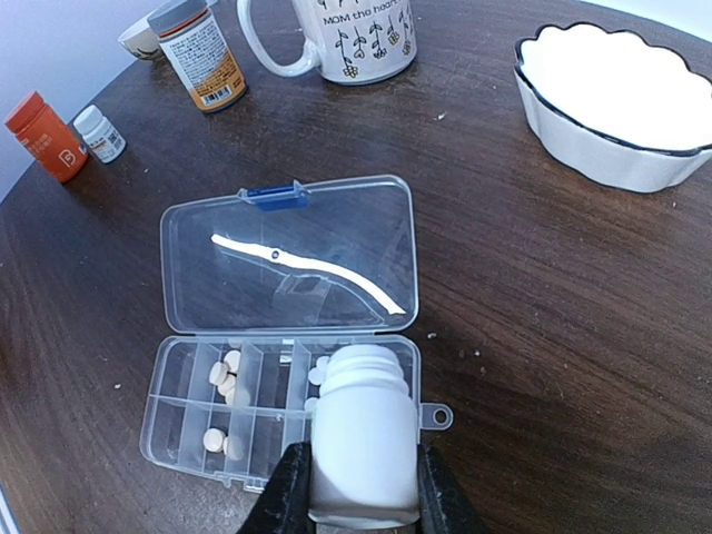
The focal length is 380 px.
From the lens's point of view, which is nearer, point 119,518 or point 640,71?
point 119,518

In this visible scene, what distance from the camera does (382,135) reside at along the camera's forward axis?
23.9 cm

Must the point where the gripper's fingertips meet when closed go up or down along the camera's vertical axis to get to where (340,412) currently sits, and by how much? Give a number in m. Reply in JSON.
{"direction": "up", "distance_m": 0.019}

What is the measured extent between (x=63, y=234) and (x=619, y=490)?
44.2cm

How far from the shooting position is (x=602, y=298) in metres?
0.15

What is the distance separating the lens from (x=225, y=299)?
0.18 m

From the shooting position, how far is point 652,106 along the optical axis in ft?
0.62

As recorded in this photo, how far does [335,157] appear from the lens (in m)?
0.24

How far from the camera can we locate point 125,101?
411mm

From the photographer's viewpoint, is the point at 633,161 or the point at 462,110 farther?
the point at 462,110

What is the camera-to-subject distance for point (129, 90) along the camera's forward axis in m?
0.43

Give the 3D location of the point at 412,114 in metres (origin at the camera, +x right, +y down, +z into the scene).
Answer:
(0.035, -0.103, 0.245)

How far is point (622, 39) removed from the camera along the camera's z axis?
0.618ft

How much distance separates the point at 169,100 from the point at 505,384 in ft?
1.38

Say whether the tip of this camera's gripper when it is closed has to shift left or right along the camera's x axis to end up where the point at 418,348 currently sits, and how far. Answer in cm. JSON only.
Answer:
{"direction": "right", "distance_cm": 2.3}

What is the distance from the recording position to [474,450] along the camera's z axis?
0.13 m

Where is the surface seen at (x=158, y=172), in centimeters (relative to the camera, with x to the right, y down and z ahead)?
(-17.3, -7.8, 28.4)

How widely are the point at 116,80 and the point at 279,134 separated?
1.526 feet

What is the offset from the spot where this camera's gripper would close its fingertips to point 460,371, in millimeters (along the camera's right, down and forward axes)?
(40, -9, 59)

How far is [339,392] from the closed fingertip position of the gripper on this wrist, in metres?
0.02

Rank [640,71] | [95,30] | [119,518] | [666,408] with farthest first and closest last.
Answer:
[95,30] > [640,71] > [119,518] > [666,408]

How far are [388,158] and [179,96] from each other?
28.5cm

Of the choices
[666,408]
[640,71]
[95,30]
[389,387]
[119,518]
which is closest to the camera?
[389,387]

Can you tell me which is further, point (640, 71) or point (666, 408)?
point (640, 71)

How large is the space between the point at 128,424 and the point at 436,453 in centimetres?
17.6

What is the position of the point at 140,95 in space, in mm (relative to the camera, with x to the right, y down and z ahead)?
(-291, -223, 405)

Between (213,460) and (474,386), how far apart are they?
0.394 feet
